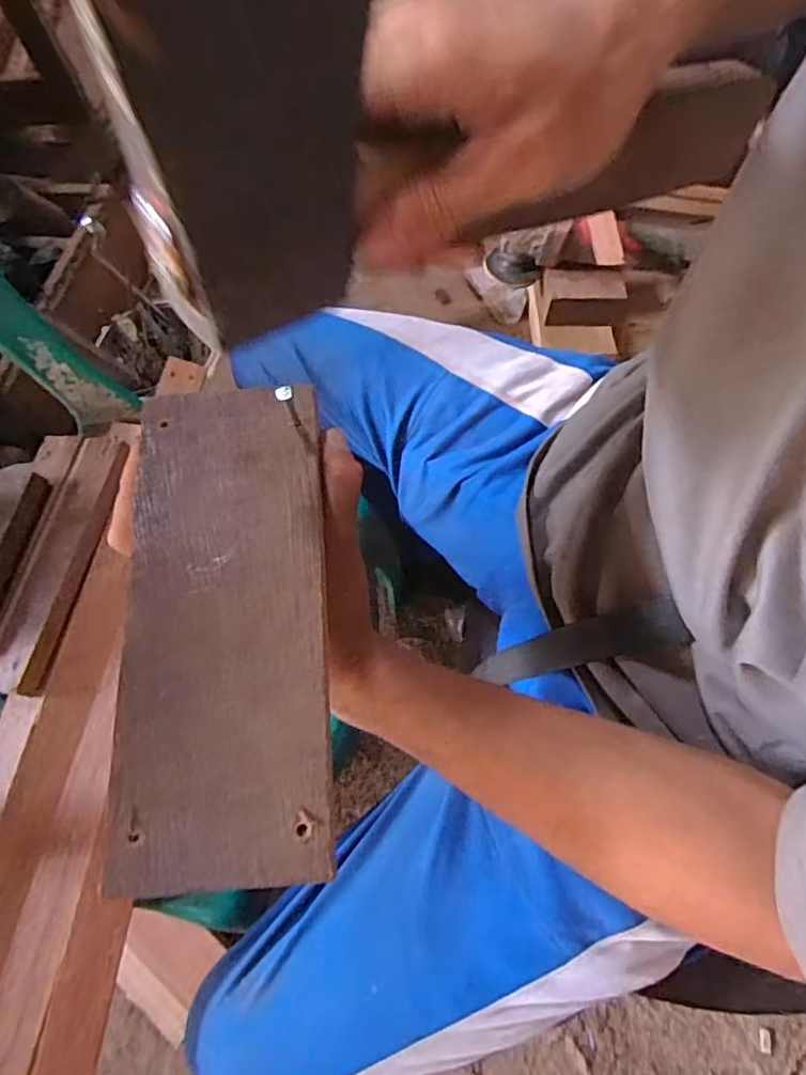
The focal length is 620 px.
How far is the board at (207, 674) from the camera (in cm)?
25.6
